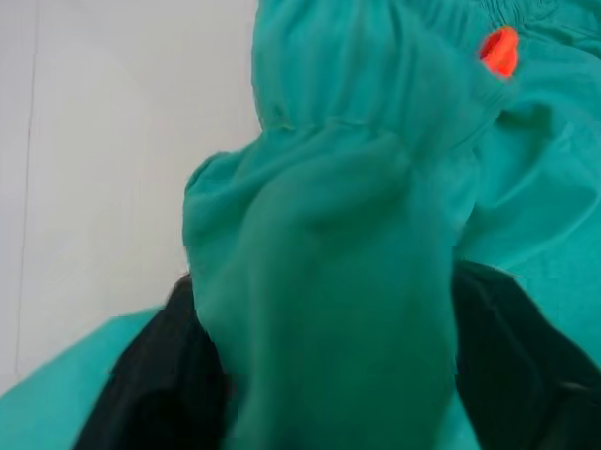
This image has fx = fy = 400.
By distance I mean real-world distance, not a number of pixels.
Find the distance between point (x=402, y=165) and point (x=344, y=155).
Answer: 0.4 in.
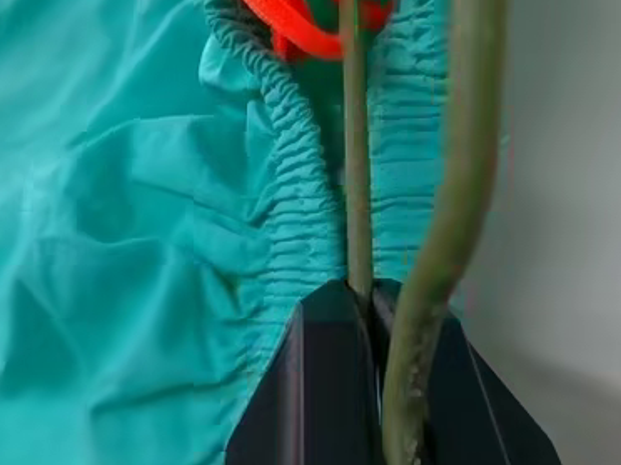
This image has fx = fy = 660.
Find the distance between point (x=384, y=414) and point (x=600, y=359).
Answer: 3.4 in.
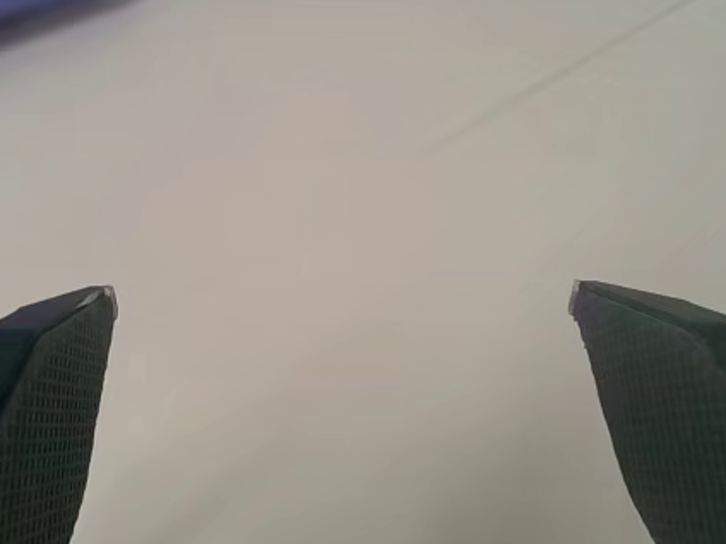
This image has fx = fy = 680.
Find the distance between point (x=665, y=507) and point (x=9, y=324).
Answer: 3.1 in.
